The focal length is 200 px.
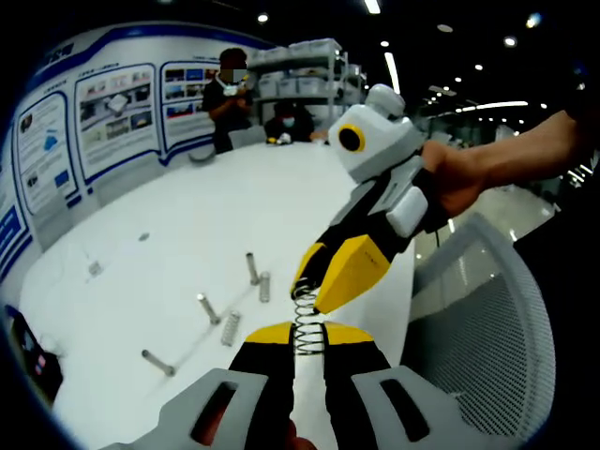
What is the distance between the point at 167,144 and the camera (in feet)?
5.518

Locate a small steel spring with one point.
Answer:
[305, 323]

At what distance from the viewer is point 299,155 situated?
107.6cm

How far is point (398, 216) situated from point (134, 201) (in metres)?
0.917

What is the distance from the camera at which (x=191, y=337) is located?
209 millimetres

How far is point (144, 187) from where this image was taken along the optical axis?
736 millimetres

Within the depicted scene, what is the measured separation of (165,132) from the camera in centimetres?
159.8

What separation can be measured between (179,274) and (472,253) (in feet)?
1.587

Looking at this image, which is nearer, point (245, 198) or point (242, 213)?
point (242, 213)

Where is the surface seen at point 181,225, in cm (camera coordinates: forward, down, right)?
(44.4, -1.1, -31.2)

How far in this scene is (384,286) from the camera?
0.965 ft

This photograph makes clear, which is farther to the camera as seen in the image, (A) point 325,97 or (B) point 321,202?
(A) point 325,97

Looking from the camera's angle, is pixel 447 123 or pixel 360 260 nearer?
pixel 360 260

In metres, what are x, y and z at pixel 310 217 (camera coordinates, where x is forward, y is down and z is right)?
(0.474, -0.028, 0.018)

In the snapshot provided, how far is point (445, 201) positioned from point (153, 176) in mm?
1204

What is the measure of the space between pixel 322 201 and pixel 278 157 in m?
0.590

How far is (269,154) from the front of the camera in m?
1.108

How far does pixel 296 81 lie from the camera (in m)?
1.988
